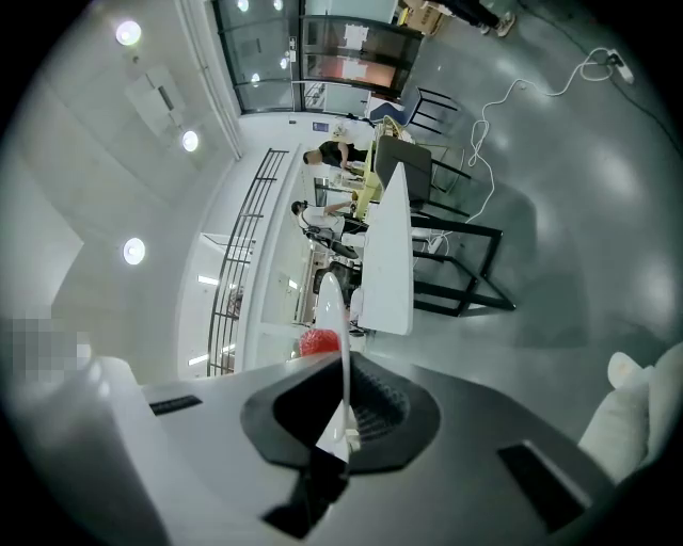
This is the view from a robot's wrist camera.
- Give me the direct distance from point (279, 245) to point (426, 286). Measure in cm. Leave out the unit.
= 384.0
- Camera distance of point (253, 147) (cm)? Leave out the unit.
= 427.8
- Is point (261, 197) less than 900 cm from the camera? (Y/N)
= Y
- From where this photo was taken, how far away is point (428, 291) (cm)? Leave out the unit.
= 66.4
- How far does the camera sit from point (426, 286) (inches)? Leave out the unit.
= 26.3
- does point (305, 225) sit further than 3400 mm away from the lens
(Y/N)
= N
